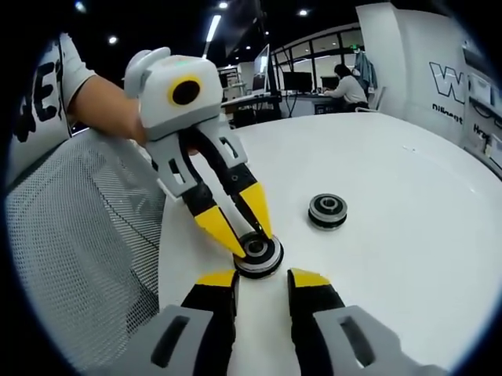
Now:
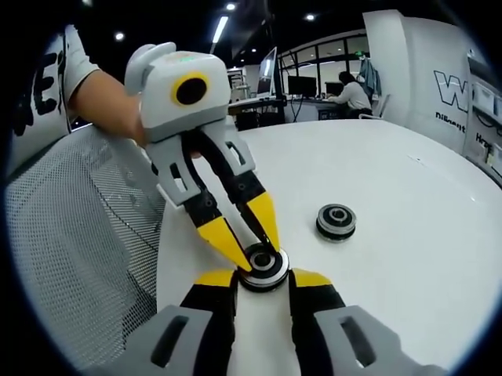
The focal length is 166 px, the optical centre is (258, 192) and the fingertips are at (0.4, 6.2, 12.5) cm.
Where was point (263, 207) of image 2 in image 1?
[255, 197]
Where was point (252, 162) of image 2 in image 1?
[245, 155]
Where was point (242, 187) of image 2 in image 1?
[235, 178]
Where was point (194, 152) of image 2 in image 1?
[191, 149]
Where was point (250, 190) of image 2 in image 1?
[243, 181]
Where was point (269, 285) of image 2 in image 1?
[262, 270]
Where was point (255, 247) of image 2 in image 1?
[249, 235]
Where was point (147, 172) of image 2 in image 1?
[147, 170]
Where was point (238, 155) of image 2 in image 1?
[231, 149]
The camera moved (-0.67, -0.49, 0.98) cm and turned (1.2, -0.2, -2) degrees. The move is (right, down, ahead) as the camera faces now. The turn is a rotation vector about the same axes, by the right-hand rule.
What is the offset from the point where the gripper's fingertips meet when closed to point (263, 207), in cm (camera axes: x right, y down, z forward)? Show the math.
Match in image 1: (255, 197)
Lens distortion: small
Corrected for the turn = (255, 197) rotated by (-1.2, 0.2, 2) degrees = (255, 200)
Shift in x = 255 - 263 = -8 px, too small to triangulate
Depth ≈ 13.1 cm
Right of the camera = (x - centre x) · depth / focal length = (263 - 258) · 13.1 / 166 = 0.4 cm
Down from the camera = (y - centre y) · depth / focal length = (207 - 192) · 13.1 / 166 = 1.2 cm
From the fingertips = (right, down, depth) - fingertips = (0.4, 1.2, 13.1) - (0.4, 6.2, 12.5) = (0.0, -5.0, 0.6) cm
Is that point where the fingertips would close? no
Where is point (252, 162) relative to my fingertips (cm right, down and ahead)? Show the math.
Match in image 1: (245, 155)
Lens distortion: small
Corrected for the turn = (245, 155) rotated by (-1.2, 0.2, 2) degrees = (247, 158)
Shift in x = 247 - 252 = -5 px, too small to triangulate
Depth ≈ 14.1 cm
Right of the camera = (x - centre x) · depth / focal length = (252 - 258) · 14.1 / 166 = -0.5 cm
Down from the camera = (y - centre y) · depth / focal length = (162 - 192) · 14.1 / 166 = -2.5 cm
From the fingertips = (right, down, depth) - fingertips = (-0.5, -2.5, 14.1) - (0.4, 6.2, 12.5) = (-0.9, -8.7, 1.6) cm
Is that point where the fingertips would close? no
